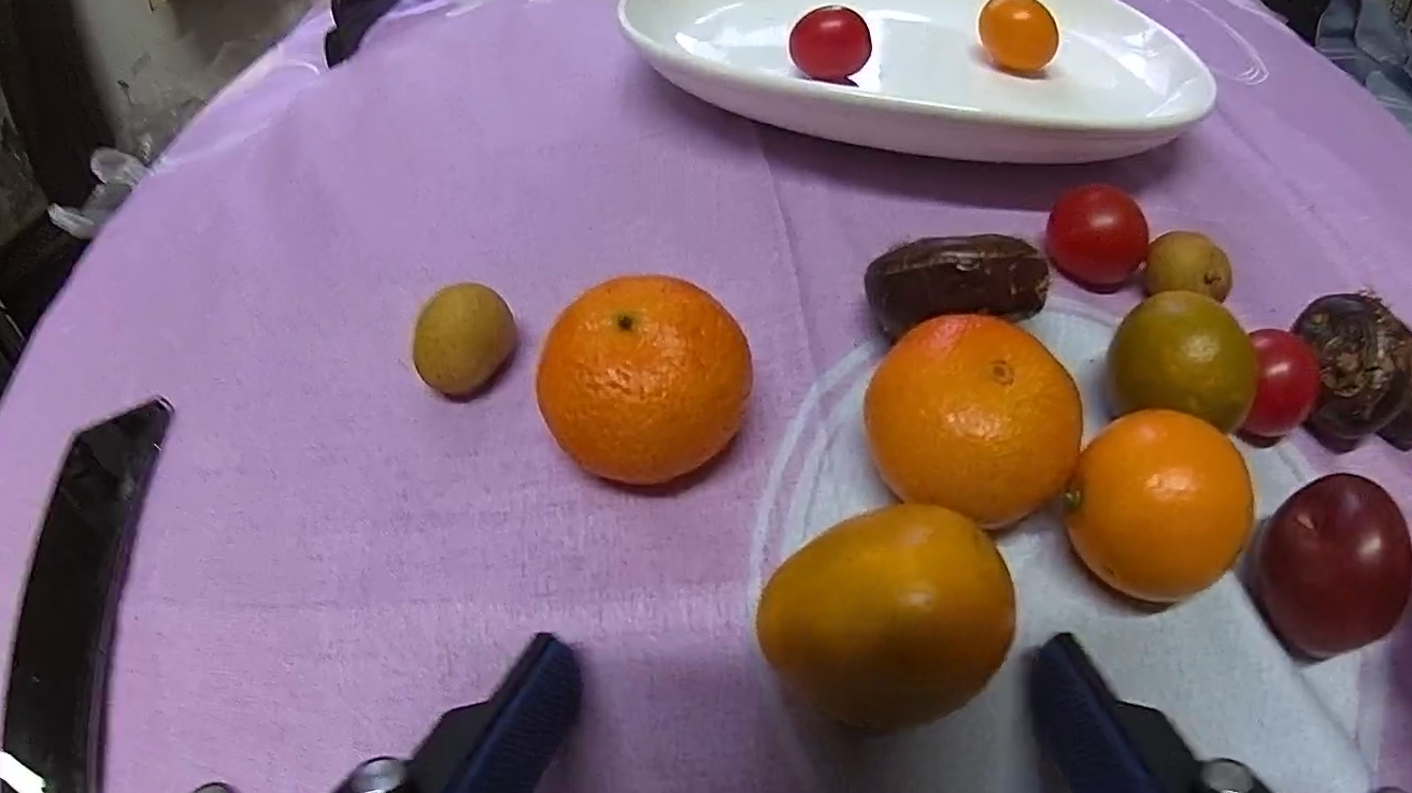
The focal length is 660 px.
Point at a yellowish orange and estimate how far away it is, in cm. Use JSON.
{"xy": [885, 615], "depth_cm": 9.2}
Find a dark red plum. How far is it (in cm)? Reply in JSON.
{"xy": [1337, 564], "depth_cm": 10.0}
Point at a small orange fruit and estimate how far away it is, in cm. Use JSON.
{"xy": [1017, 32], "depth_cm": 22.1}
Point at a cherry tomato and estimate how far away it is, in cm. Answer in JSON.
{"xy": [831, 43], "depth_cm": 20.4}
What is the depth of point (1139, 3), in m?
0.322
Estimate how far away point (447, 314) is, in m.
0.138
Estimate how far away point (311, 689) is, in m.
0.109
